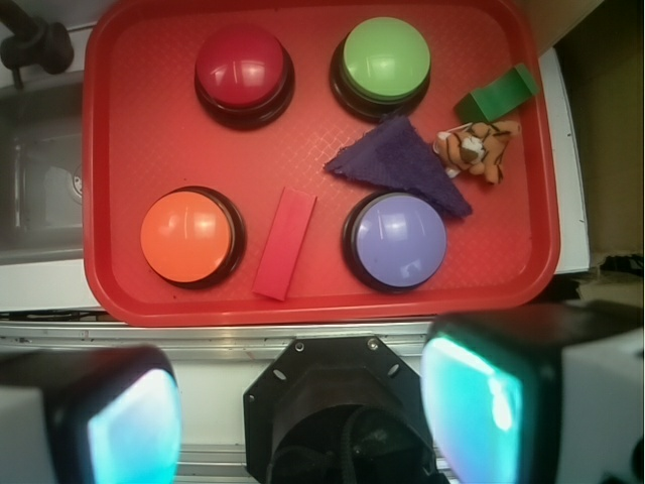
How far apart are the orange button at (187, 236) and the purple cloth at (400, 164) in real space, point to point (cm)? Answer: 18.4
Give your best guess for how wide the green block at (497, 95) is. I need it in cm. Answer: 3.0
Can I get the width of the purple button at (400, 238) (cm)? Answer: 8.1
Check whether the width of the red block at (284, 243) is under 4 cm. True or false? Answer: true
